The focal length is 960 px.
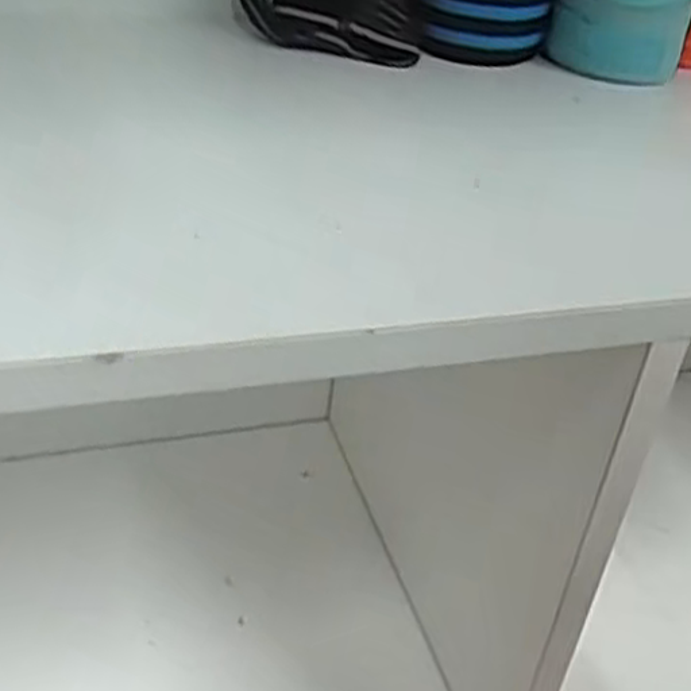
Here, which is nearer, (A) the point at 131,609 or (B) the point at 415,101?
(B) the point at 415,101

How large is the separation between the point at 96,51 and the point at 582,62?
26.0 cm

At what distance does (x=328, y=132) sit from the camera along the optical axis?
0.505 m

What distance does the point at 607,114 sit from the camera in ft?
1.679

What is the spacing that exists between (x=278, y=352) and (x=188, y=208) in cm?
24.8

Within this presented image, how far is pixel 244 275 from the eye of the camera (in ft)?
1.805

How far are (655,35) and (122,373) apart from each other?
1.208 feet

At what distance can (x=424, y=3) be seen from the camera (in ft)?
1.670

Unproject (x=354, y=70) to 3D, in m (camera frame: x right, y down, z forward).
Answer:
(0.005, -0.147, 0.508)

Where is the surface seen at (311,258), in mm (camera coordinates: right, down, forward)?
(-19, -49, 544)

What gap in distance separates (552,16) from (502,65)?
0.127 ft

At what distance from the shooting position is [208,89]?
49.3 centimetres

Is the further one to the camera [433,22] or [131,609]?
[131,609]

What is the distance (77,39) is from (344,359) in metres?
0.269

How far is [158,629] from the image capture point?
580mm

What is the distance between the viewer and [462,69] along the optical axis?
52.6 centimetres

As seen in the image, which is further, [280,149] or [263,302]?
[263,302]

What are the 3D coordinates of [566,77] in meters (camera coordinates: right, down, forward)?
(0.124, -0.151, 0.534)

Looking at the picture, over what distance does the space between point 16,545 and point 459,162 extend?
1.102 ft

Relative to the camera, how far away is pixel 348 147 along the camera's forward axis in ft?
1.668

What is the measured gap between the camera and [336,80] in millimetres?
506
